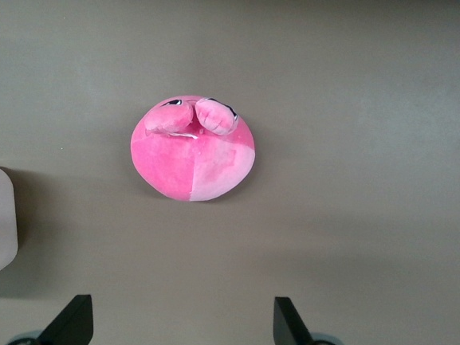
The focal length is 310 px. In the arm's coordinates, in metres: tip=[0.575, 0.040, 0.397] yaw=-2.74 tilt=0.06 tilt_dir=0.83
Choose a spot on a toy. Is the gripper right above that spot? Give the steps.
Toy: pixel (193, 152)
Spot straight below the gripper: (210, 194)
Error right in the picture ≈ -0.017 m
Error up in the picture ≈ 0.077 m
Picture right, in the arm's axes = (cos(yaw), sin(yaw)) = (cos(-2.74), sin(-2.74)) = (-0.920, -0.391)
Picture up, in the arm's axes = (-sin(yaw), cos(yaw)) = (0.391, -0.920)
Move = error right · picture right + error up · picture up = -0.017 · (-0.920, -0.391) + 0.077 · (0.391, -0.920) = (0.046, -0.064) m
Target = tip + move = (0.575, 0.040) + (0.046, -0.064) = (0.621, -0.024) m
Distance to move = √(0.046² + (-0.064)²) = 0.079 m
Lined up (within 0.02 m)? 0.079 ≥ 0.02, so no
